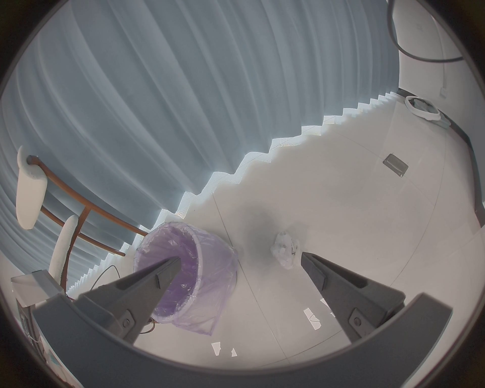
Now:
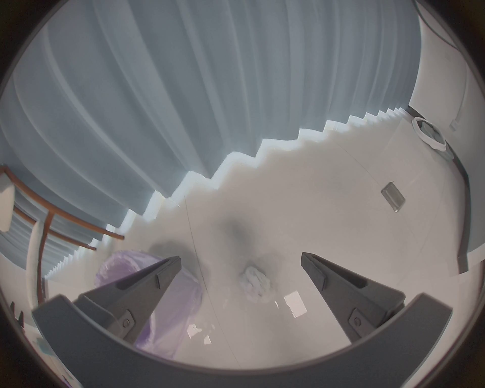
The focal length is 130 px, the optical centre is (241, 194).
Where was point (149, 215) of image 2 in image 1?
[181, 211]
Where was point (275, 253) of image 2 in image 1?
[299, 223]
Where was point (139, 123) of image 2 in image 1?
[175, 129]
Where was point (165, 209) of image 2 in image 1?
[195, 204]
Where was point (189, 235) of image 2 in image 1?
[219, 222]
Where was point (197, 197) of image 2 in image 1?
[224, 191]
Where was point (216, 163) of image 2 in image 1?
[237, 162]
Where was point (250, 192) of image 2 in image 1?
[269, 180]
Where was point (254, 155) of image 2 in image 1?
[267, 152]
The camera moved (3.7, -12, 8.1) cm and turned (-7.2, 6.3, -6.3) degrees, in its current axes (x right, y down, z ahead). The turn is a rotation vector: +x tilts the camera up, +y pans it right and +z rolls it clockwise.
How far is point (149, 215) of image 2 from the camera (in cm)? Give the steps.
In image 1: (181, 211)
Lens distortion: too large to triangulate
Depth ≈ 53.4 cm
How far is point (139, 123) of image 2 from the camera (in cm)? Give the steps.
In image 1: (175, 129)
Lens distortion: too large to triangulate
Depth ≈ 30.3 cm
